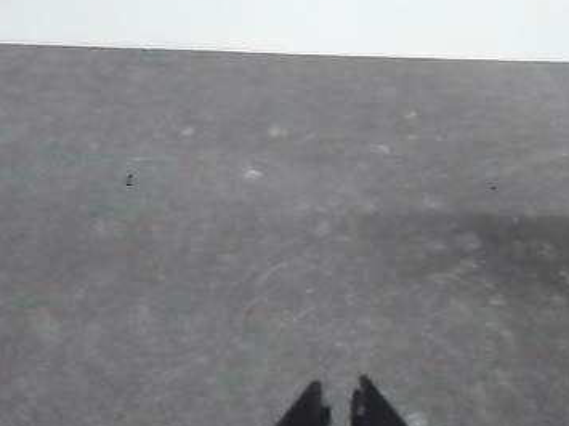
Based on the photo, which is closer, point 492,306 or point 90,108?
point 492,306

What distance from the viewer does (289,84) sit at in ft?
2.101

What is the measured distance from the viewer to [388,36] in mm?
709

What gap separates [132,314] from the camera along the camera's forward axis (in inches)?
13.72

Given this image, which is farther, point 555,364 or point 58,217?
point 58,217

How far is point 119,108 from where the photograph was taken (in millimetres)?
580

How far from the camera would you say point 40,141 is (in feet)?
1.703

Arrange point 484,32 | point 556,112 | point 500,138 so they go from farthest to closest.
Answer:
point 484,32 > point 556,112 > point 500,138

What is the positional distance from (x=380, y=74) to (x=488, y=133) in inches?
5.87

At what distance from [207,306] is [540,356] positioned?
15.9cm

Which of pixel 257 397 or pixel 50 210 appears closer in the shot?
pixel 257 397

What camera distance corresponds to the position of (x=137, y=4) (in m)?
0.688

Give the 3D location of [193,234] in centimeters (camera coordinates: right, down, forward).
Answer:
(-5.1, 1.2, 41.4)

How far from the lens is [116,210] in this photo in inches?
17.19

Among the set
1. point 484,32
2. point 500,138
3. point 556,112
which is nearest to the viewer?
point 500,138

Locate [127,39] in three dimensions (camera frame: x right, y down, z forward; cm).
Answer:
(-14.7, -16.3, 70.3)

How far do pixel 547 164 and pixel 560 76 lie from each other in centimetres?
21.4

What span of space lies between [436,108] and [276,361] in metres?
0.349

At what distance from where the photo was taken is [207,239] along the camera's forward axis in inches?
16.11

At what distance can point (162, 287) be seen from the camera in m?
0.368

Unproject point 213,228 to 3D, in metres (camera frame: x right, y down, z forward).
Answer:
(-0.040, 0.009, 0.420)

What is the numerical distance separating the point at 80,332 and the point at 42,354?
1.9cm

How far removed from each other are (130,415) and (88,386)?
0.026m
